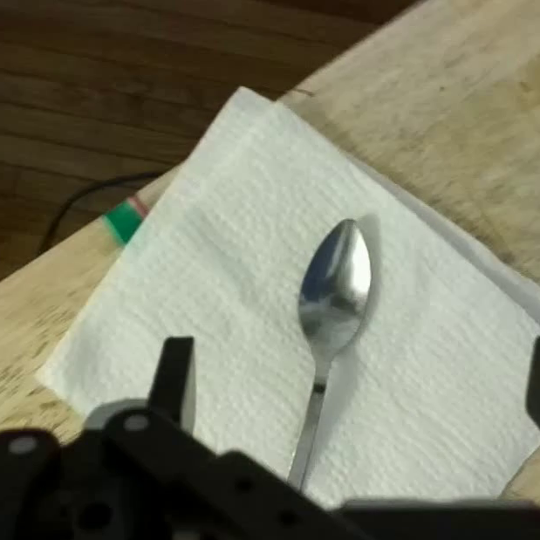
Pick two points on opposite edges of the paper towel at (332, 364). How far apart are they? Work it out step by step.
True size ≈ 17.6 cm
Edges: (139, 229), (504, 484)
Apparent size = √((504 - 139)² + (484 - 229)²) = 445 px
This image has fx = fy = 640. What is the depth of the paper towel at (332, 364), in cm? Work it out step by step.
Distance = focal length · true size / apparent size = 640 · 17.6 / 445 = 25.3 cm
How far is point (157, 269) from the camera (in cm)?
24.9
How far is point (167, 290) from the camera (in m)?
0.249
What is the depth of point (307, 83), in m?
0.263
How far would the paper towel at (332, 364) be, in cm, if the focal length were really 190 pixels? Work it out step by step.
Distance = focal length · true size / apparent size = 190 · 17.6 / 445 = 7.5 cm
